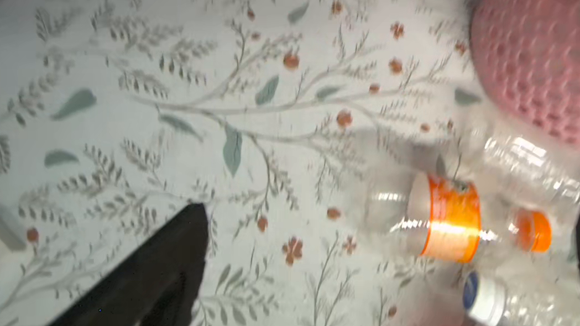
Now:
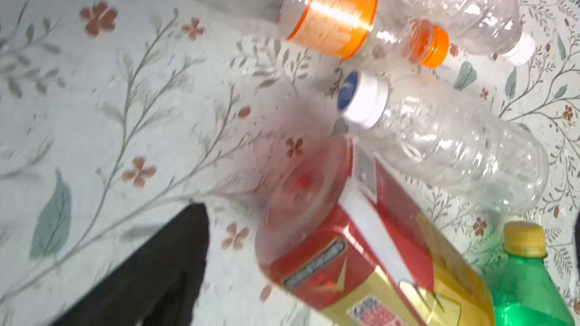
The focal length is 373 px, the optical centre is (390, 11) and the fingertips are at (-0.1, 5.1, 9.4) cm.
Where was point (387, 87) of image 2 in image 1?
[503, 289]
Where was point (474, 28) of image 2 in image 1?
[574, 206]
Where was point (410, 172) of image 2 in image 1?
out of view
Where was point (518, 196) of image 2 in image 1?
out of view
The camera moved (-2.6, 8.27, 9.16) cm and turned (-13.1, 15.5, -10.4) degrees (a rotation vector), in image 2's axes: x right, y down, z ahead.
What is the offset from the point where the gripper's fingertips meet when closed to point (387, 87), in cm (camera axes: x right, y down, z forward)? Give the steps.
Same point in image 1: (503, 289)
Lens distortion: small, but non-square pixels can throw off triangulation
Depth ≈ 23.5 cm
Right of the camera ≈ -0.2 cm
Down from the camera ≈ 4.5 cm
From the fingertips = (right, down, depth) - fingertips = (-0.2, 4.5, 23.5) - (-0.1, 5.1, 9.4) = (-0.1, -0.6, 14.1) cm
Between the fingers? no
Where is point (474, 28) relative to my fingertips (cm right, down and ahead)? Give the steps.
Same point in image 1: (574, 206)
Lens distortion: small, but non-square pixels can throw off triangulation
Depth ≈ 28.1 cm
Right of the camera = (x - centre x) · depth / focal length = (474 - 390) · 28.1 / 373 = 6.3 cm
Down from the camera = (y - centre y) · depth / focal length = (28 - 11) · 28.1 / 373 = 1.3 cm
From the fingertips = (right, down, depth) - fingertips = (6.3, 1.3, 28.1) - (-0.1, 5.1, 9.4) = (6.4, -3.8, 18.7) cm
Between the fingers? no
